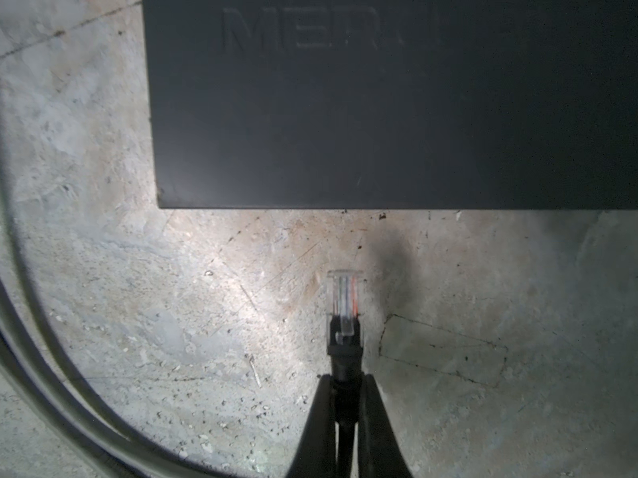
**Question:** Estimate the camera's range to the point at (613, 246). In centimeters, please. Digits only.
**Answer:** 9.8

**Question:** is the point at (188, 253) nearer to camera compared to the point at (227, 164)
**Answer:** no

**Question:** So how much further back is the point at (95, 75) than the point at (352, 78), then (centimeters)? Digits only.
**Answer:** 3.7

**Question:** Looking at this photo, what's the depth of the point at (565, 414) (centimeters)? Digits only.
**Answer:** 10.9

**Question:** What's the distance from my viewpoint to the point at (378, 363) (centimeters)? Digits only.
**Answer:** 11.7

